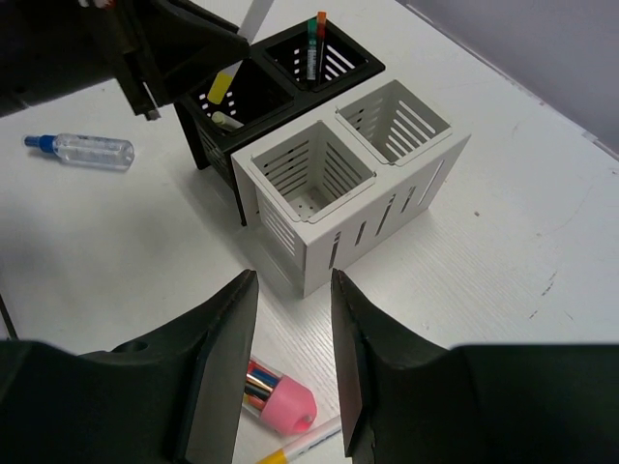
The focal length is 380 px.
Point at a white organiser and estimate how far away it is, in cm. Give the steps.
Position in the image: (387, 217)
Endpoints: (266, 228), (433, 105)
Size in the image = √((433 - 266)² + (228 - 105)²) = 207 px
Real size ≈ 19.7 cm
Depth = focal length × real size / size in the image = 380 × 19.7 / 207 = 36.2 cm
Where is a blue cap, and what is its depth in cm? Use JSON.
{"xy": [46, 144], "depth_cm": 46.3}
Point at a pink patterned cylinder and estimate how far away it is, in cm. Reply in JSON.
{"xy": [280, 403], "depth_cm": 31.2}
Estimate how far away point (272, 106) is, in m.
0.388
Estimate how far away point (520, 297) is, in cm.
40.4
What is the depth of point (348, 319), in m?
0.097
